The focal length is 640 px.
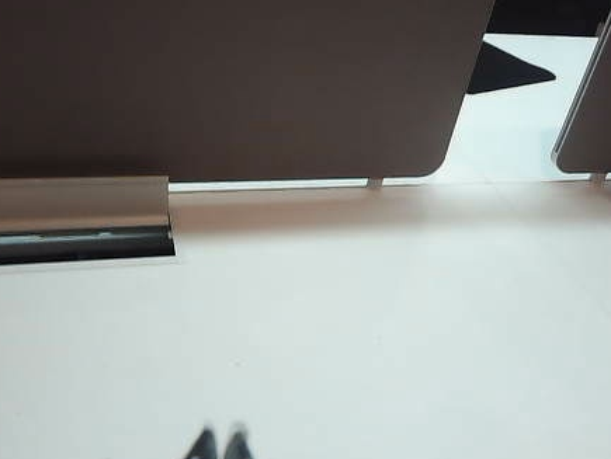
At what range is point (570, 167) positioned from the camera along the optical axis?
3.452ft

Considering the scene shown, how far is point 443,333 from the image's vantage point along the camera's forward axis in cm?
74.1

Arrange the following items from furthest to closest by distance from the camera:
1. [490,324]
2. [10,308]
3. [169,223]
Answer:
[169,223] → [490,324] → [10,308]

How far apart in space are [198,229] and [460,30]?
1.416 feet

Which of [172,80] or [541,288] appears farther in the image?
[541,288]

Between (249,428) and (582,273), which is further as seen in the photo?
(582,273)

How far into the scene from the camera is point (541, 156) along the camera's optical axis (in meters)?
1.15

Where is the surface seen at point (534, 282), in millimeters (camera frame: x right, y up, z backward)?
(296, -69, -843)

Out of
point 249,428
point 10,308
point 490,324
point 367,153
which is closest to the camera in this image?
point 249,428

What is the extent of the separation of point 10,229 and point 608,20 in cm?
85.7

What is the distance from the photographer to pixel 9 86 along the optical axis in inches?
28.36

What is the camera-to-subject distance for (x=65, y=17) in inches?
27.15

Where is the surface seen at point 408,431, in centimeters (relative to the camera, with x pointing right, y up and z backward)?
(9.8, -19.3, -62.4)

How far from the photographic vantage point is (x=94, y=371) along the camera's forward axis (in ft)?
2.06

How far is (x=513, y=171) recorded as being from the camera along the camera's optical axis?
3.549 feet

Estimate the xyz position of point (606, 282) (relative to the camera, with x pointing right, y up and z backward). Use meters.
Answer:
(0.397, -0.070, -0.865)

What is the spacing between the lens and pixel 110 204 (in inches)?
32.05

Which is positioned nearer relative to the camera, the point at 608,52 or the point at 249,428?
the point at 249,428

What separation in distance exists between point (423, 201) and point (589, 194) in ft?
0.98

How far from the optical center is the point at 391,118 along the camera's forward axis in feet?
2.93

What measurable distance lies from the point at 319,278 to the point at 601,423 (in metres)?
0.33

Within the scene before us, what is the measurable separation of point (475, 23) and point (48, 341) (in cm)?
64.7

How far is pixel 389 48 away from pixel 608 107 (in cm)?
39.1
